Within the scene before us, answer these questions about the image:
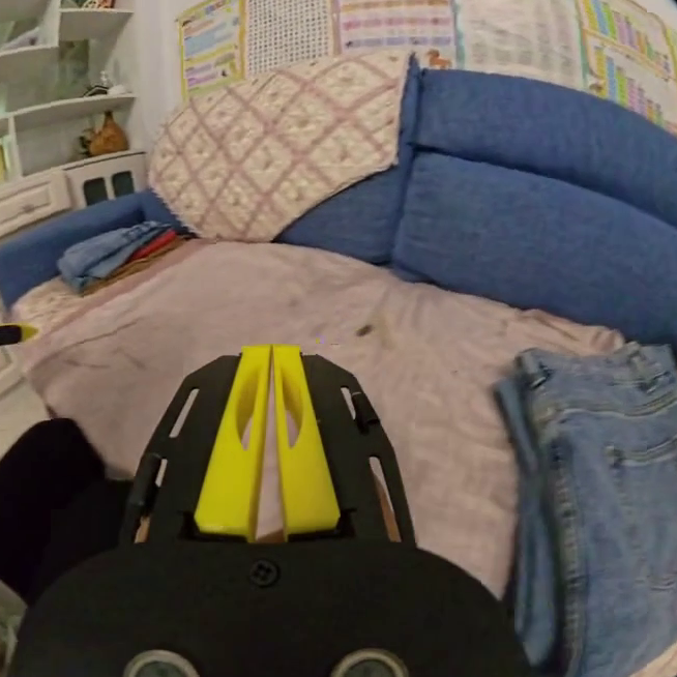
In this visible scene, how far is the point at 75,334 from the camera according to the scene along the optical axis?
2.149ft

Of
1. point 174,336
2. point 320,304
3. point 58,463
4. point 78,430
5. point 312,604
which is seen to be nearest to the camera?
point 312,604

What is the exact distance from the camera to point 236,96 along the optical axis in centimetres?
102.1

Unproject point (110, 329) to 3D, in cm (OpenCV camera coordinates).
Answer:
(-66.9, -3.5, 68.2)

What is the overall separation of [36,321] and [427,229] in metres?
1.494

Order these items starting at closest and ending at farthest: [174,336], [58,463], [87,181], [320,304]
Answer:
[58,463]
[174,336]
[320,304]
[87,181]

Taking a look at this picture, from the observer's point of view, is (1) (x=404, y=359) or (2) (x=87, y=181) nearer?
(1) (x=404, y=359)

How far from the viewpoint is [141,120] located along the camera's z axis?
5.127ft

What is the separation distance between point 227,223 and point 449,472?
123.6cm

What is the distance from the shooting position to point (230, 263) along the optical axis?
1.056 metres

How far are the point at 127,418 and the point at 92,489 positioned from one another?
0.165m

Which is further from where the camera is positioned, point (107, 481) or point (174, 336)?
point (174, 336)

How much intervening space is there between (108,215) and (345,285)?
1460mm

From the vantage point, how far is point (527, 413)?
1.443 feet

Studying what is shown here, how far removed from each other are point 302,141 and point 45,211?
1738 mm

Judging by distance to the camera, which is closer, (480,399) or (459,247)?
(480,399)

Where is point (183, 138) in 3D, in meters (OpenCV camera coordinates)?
(-0.761, -1.076, 1.174)

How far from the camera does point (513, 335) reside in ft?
2.450

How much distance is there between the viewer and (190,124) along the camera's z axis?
3.766 ft

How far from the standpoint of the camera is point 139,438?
422 millimetres

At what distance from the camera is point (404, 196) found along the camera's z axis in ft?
3.116

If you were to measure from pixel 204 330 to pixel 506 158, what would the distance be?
106.0cm

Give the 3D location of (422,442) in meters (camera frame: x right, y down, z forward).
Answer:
(0.150, 0.175, 0.475)
